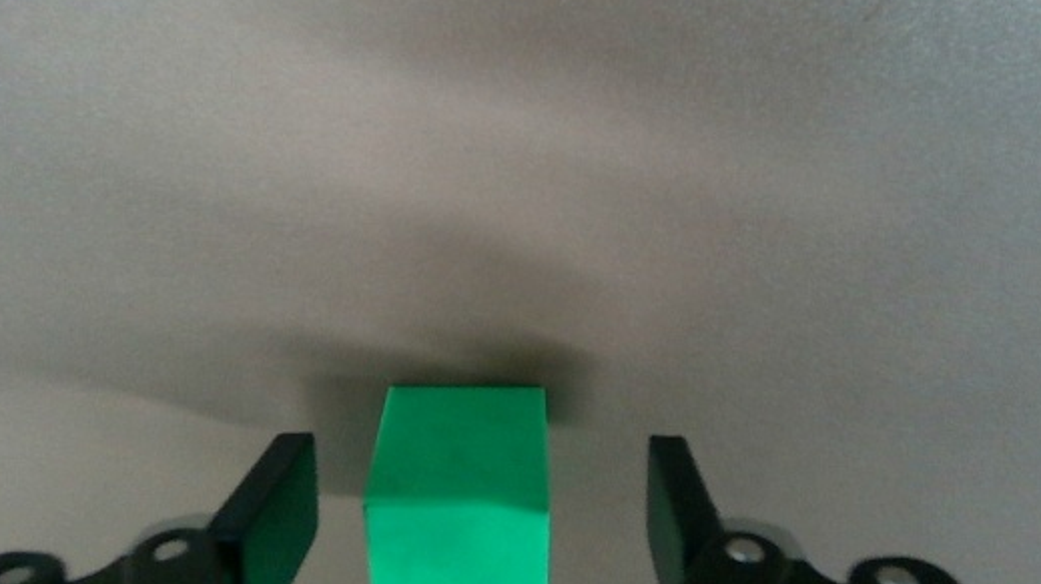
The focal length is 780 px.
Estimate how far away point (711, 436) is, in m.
0.176
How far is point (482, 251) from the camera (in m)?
0.158
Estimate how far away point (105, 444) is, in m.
0.180
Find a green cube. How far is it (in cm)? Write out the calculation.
Location: (460, 510)
Edge pixels: (364, 508), (548, 508)
Size in the image = 548 - 364 = 184 px
Actual size ≈ 3.2 cm
Depth = focal length · actual size / size in the image = 780 · 3.2 / 184 = 13.6 cm
